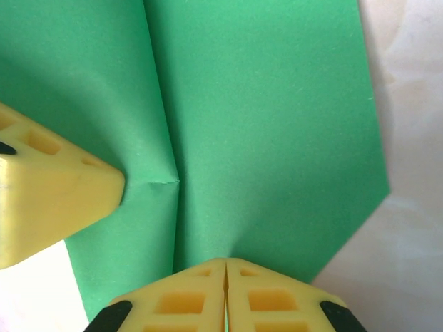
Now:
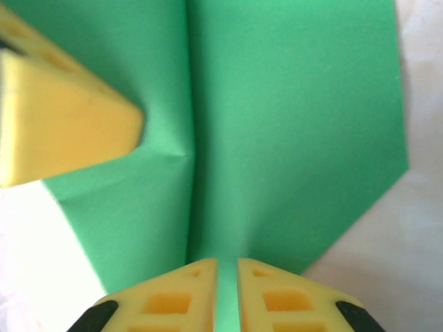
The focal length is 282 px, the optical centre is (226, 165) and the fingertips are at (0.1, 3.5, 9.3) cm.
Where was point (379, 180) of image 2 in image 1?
[361, 205]
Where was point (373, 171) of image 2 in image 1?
[354, 195]
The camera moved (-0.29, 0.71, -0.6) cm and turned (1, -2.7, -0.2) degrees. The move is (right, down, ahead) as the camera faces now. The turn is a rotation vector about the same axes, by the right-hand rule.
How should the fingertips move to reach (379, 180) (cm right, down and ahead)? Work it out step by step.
In image 1: (361, 205)
Lens distortion: small
Without the rotation = (361, 205) rotated by (-1, 2.7, 0.2) degrees = (378, 212)
Parallax in y = 212 − 180 = 32 px
Pixels from centre = 212 − 165 = 47 px
Depth = (focal length × move down − pixels from centre × move ahead) / parallax = (282 × 0.71 − 47 × (-0.6)) / 32 = (200.22 − (-28.2)) / 32 = 228.42 / 32 = 7.1 cm
Right of the camera = (x − centre x) × depth / focal length = (379 − 226) × 7.1 / 282 = 3.9 cm
Down from the camera = (y − centre y) × depth / focal length = (180 − 165) × 7.1 / 282 = 0.4 cm
From the fingertips = (right, down, depth) − fingertips = (3.9, 0.4, 7.1) − (0.1, 3.5, 9.3) = (3.8, -3.1, -2.2) cm
Is that point where the fingertips would close? no
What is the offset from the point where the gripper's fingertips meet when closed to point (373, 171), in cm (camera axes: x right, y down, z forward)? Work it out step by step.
In image 1: (354, 195)
Lens distortion: small
Without the rotation = (354, 195) rotated by (-1, 2.7, 0.2) degrees = (371, 201)
Parallax in y = 201 − 171 = 30 px
Pixels from centre = 201 − 165 = 36 px
Depth = (focal length × move down − pixels from centre × move ahead) / parallax = (282 × 0.71 − 36 × (-0.6)) / 30 = (200.22 − (-21.6)) / 30 = 221.82 / 30 = 7.4 cm
Right of the camera = (x − centre x) × depth / focal length = (373 − 226) × 7.4 / 282 = 3.9 cm
Down from the camera = (y − centre y) × depth / focal length = (171 − 165) × 7.4 / 282 = 0.2 cm
From the fingertips = (right, down, depth) − fingertips = (3.9, 0.2, 7.4) − (0.1, 3.5, 9.3) = (3.8, -3.3, -1.9) cm
Is that point where the fingertips would close? no
